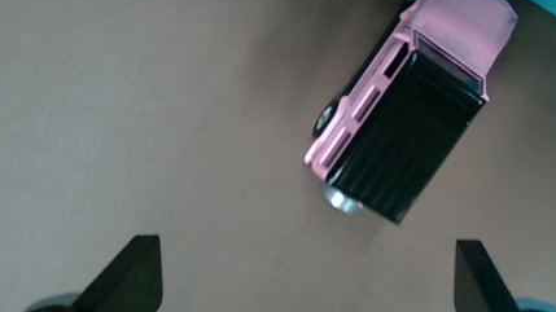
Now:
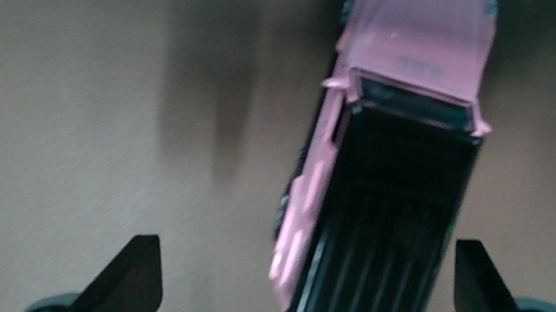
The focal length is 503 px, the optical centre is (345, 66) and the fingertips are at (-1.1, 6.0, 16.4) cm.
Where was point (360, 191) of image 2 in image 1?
[400, 109]
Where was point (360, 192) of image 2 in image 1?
[399, 110]
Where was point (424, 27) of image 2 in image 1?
[467, 19]
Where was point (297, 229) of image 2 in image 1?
[342, 127]
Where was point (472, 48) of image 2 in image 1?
[492, 43]
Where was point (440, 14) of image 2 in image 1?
[479, 13]
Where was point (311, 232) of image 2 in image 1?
[355, 129]
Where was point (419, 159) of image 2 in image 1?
[442, 101]
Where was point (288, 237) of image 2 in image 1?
[332, 132]
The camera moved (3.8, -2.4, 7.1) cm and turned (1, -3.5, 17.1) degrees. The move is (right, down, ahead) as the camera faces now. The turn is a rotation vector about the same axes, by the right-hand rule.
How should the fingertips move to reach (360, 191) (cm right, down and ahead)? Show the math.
In image 1: (400, 109)
Lens distortion: small
Without the rotation = (400, 109) rotated by (-1, 3.5, -17.1) degrees = (443, 95)
Shift in y = 95 − 191 = -96 px
Pixels from centre = 95 − 66 = 29 px
Depth = (focal length × move down − pixels from centre × move ahead) / shift = (503 × (-2.4) − 29 × 7.1) / (-96) = (-1207.2 − 205.9) / (-96) = -1413.1 / (-96) = 14.7 cm
Right of the camera = (x − centre x) × depth / focal length = (360 − 345) × 14.7 / 503 = 0.4 cm
Down from the camera = (y − centre y) × depth / focal length = (191 − 66) × 14.7 / 503 = 3.7 cm
From the fingertips = (right, down, depth) − fingertips = (0.4, 3.7, 14.7) − (-1.1, 6.0, 16.4) = (1.5, -2.3, -1.7) cm
Between the fingers? no
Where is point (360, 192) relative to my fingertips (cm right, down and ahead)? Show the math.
In image 1: (399, 110)
Lens distortion: small
Without the rotation = (399, 110) rotated by (-1, 3.5, -17.1) degrees = (442, 97)
Shift in y = 97 − 192 = -95 px
Pixels from centre = 97 − 66 = 31 px
Depth = (focal length × move down − pixels from centre × move ahead) / shift = (503 × (-2.4) − 31 × 7.1) / (-95) = (-1207.2 − 220.1) / (-95) = -1427.3 / (-95) = 15.0 cm
Right of the camera = (x − centre x) × depth / focal length = (360 − 345) × 15.0 / 503 = 0.4 cm
Down from the camera = (y − centre y) × depth / focal length = (192 − 66) × 15.0 / 503 = 3.8 cm
From the fingertips = (right, down, depth) − fingertips = (0.4, 3.8, 15.0) − (-1.1, 6.0, 16.4) = (1.5, -2.2, -1.4) cm
Between the fingers? no
